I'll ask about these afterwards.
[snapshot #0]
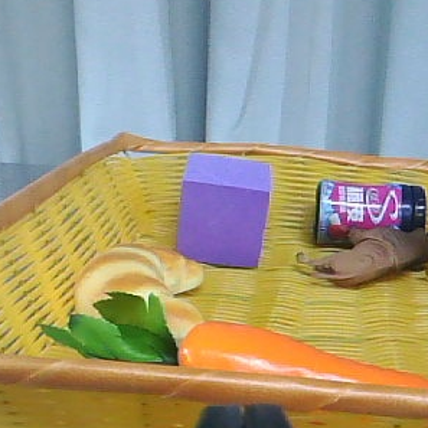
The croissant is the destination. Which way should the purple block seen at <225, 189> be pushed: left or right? Left.
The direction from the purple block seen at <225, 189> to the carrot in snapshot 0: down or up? Down.
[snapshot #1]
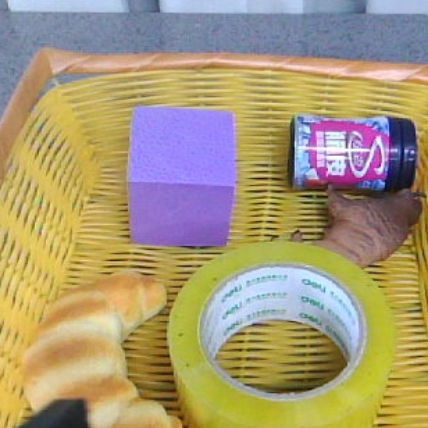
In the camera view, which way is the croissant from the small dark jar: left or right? Left.
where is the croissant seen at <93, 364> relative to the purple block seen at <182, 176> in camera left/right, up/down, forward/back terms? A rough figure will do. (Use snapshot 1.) 4 centimeters to the left, 10 centimeters down, 5 centimeters back.
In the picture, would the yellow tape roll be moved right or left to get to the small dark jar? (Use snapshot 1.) Right.
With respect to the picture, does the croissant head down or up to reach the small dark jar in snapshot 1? Up.
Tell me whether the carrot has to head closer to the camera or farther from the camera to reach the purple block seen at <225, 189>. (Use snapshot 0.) Farther.
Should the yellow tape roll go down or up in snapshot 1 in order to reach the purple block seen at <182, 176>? Up.
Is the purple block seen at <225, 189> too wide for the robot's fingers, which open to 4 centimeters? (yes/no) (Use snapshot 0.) Yes.
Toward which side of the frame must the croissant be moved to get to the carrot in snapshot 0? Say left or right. Right.
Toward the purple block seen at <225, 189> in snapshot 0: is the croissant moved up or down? Up.
